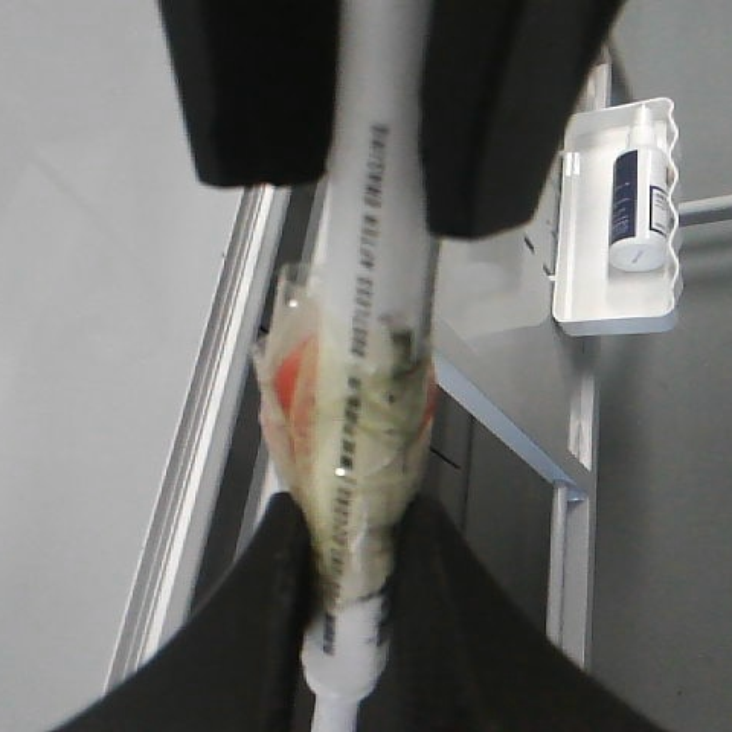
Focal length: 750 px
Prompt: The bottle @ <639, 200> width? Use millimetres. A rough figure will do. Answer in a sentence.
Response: The real width of the bottle @ <639, 200> is roughly 38 millimeters.

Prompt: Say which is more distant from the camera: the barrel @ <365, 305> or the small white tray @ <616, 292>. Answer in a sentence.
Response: Of the two, the barrel @ <365, 305> and the small white tray @ <616, 292>, the farther is the small white tray.

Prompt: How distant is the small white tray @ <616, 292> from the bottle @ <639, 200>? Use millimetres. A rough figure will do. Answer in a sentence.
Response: The segment joining the bottle @ <639, 200> and the small white tray @ <616, 292> has a length of 68 millimeters.

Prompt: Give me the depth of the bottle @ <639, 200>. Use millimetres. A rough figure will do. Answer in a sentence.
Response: The bottle @ <639, 200> is at a depth of 551 millimeters.

